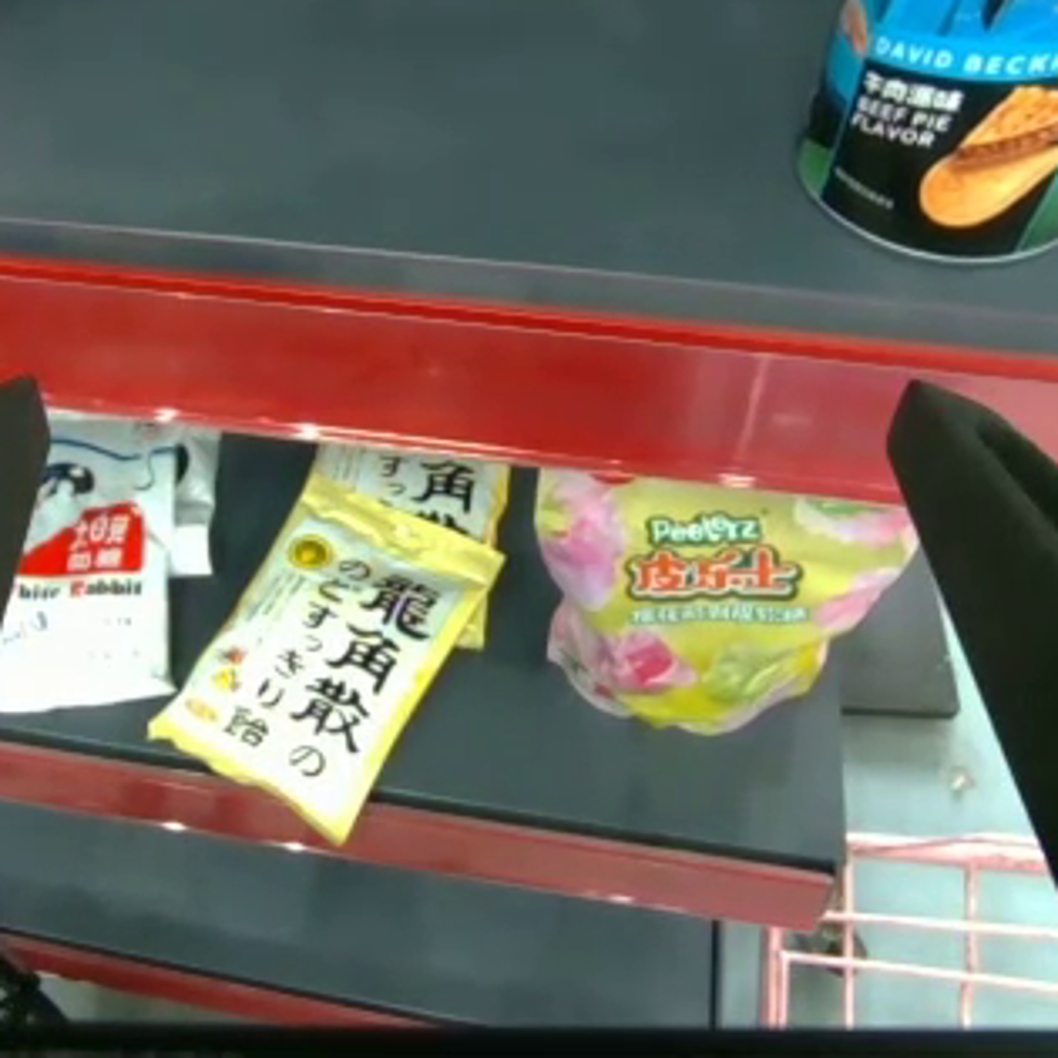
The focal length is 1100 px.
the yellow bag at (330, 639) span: 19cm
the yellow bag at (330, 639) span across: 13cm
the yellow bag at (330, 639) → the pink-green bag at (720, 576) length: 24cm
